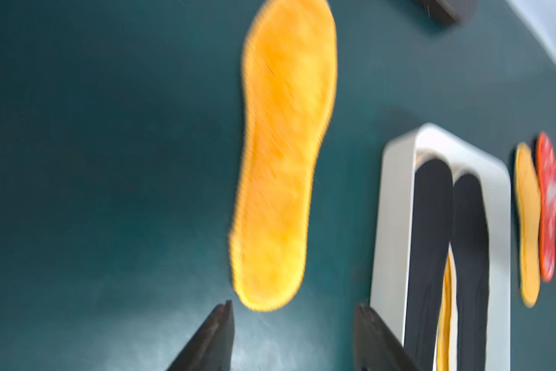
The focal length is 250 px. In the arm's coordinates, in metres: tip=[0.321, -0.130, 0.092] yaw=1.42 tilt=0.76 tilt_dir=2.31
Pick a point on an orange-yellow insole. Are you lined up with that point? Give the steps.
Orange-yellow insole: at (285, 147)
Spot straight below the gripper: (234, 273)
Gap right in the picture ~ 0.034 m
Gap up in the picture ~ 0.080 m
Picture right, in the arm's axes = (cos(yaw), sin(yaw)) = (cos(1.42), sin(1.42)) = (0.150, 0.989)
Picture up, in the arm's axes = (-sin(yaw), cos(yaw)) = (-0.989, 0.150)
Move = gap right * picture right + gap up * picture up = 0.034 * (0.150, 0.989) + 0.080 * (-0.989, 0.150) = (-0.074, 0.046) m
Goal = tip + move = (0.321, -0.130) + (-0.074, 0.046) = (0.247, -0.084) m
Length of the move = sqrt((-0.074)**2 + 0.046**2) = 0.087 m
Lined up (within 0.02 m)? 0.087 >= 0.02, so no
